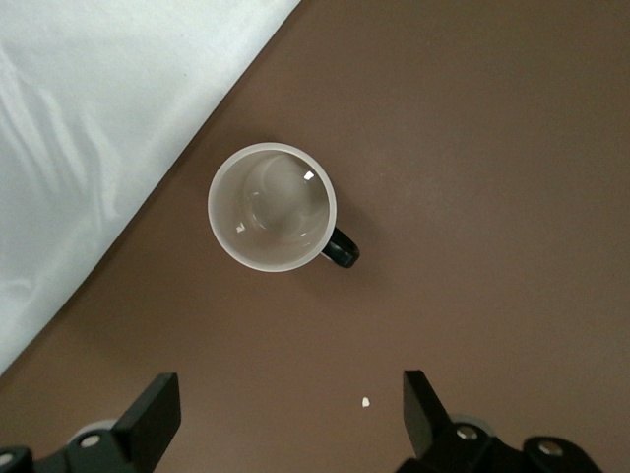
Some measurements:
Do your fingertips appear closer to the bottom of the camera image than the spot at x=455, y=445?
No.
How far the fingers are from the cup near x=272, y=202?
21.9 cm.
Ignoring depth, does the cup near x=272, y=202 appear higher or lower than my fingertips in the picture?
Higher.
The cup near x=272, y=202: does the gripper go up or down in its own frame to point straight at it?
Up.
